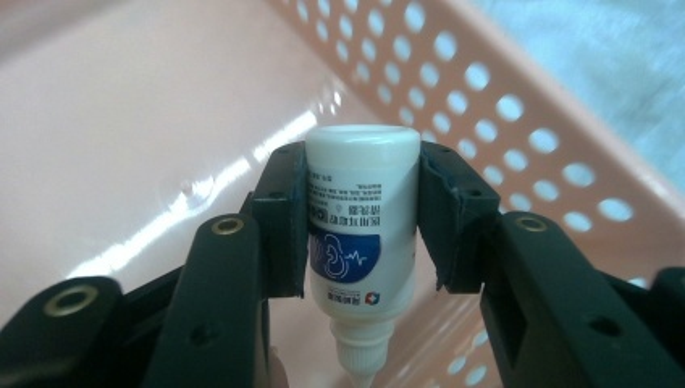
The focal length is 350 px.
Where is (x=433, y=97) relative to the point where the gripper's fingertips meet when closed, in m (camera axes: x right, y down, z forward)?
(0.032, -0.034, 0.033)

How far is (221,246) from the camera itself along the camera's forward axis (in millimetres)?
70

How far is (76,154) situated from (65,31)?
2.80 inches

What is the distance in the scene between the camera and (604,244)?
119 mm

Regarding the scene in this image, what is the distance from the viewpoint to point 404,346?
15.5 cm

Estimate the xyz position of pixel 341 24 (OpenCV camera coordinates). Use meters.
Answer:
(-0.001, -0.076, 0.157)

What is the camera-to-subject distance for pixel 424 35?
12.3 centimetres

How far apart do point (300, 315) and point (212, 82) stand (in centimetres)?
12.6

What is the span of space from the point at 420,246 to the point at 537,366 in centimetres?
11.2

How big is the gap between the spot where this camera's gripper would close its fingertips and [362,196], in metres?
0.025

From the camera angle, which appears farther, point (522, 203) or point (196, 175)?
point (196, 175)

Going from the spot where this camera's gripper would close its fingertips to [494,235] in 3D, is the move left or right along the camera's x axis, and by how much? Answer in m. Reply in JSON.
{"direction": "right", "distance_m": 0.029}

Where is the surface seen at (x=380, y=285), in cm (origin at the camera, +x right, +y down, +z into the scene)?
(0.9, 2.3, 8.9)

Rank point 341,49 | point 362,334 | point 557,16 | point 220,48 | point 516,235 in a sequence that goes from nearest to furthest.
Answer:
1. point 516,235
2. point 362,334
3. point 341,49
4. point 220,48
5. point 557,16

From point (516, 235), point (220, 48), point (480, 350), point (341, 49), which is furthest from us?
point (220, 48)

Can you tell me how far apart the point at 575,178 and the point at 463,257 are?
62mm

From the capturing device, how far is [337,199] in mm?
86

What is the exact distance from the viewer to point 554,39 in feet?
0.682

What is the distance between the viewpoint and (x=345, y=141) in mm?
83

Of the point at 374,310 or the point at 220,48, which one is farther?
the point at 220,48

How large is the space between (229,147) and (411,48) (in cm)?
9.8

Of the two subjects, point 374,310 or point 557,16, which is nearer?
point 374,310

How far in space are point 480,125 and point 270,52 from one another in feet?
0.395

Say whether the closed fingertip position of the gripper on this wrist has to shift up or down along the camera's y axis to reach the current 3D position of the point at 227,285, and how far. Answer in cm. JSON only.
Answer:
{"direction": "down", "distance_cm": 2.0}

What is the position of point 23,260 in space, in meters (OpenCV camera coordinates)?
(-0.142, 0.029, 0.155)

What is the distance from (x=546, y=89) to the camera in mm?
103

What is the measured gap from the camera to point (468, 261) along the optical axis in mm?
80
